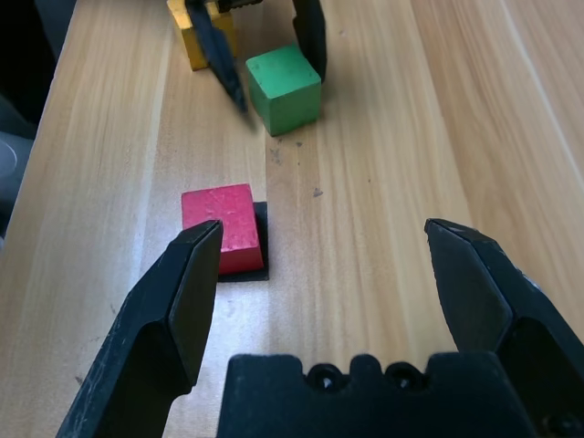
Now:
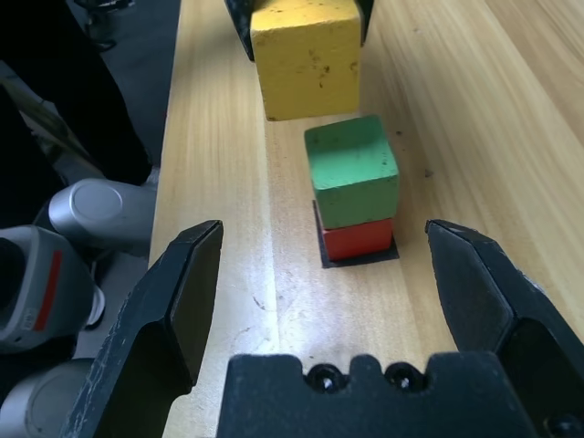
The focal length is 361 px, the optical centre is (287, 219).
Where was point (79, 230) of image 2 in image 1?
out of view
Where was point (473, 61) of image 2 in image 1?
[388, 81]
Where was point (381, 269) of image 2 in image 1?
[252, 290]
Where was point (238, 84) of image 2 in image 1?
[145, 57]
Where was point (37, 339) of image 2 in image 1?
out of view
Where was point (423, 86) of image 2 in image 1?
[336, 98]
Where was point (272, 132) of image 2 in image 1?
[171, 121]
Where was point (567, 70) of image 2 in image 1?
[467, 109]
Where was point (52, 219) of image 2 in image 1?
out of view
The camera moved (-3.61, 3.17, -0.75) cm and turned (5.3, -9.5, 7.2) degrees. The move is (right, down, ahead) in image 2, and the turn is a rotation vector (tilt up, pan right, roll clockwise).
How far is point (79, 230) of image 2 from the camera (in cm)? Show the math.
Match in image 1: out of view, so can't triangulate
Depth ≈ 43.6 cm
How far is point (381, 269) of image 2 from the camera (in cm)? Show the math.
Match in image 1: (252, 290)
Lens distortion: small
With the camera's turn undone = (252, 290) rotated by (-5.3, 9.5, -7.2) degrees = (323, 326)
Shift in x = 323 − 381 = -58 px
Pixels from centre = 323 − 287 = 36 px
Depth = (focal length × move right − pixels from centre × move ahead) ÷ shift = (361 × (-3.61) − 36 × (-0.75)) ÷ (-58) = (-1303.21 − (-27)) ÷ (-58) = -1276.21 ÷ (-58) = 22.0 cm
